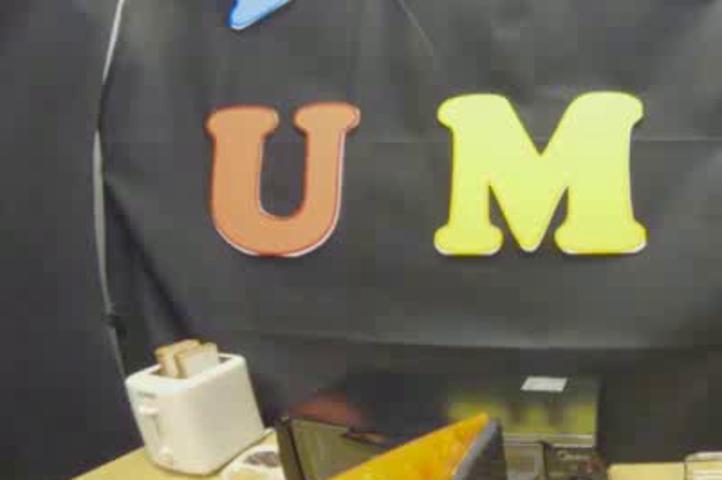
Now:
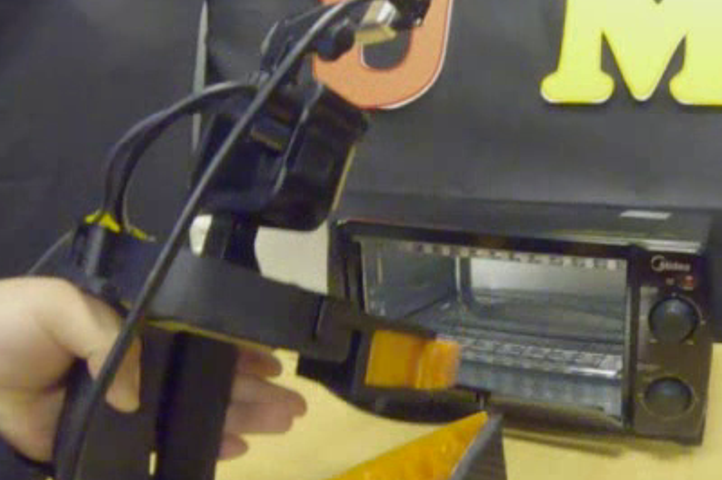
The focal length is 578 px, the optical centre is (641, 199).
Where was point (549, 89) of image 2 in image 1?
[442, 241]
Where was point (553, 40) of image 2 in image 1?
[442, 192]
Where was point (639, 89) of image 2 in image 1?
[526, 240]
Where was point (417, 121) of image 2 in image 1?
[318, 266]
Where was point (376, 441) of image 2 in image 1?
out of view
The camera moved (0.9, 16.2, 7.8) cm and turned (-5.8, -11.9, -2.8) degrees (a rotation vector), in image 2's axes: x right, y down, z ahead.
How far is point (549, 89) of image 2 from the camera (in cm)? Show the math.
Match in image 1: (442, 241)
Lens distortion: too large to triangulate
Estimated depth: about 90.3 cm
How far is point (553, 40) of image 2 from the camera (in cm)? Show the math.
Match in image 1: (442, 192)
Lens distortion: too large to triangulate
Estimated depth: about 90.4 cm
